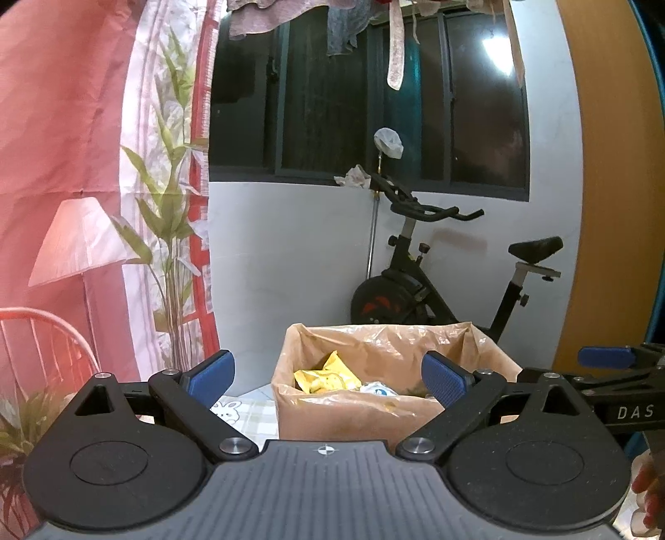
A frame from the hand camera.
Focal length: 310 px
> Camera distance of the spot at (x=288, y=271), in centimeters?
145.4 cm
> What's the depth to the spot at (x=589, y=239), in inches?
24.6 in
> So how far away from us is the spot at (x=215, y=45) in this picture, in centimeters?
69.4 cm
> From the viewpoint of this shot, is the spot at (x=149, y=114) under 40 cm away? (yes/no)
no
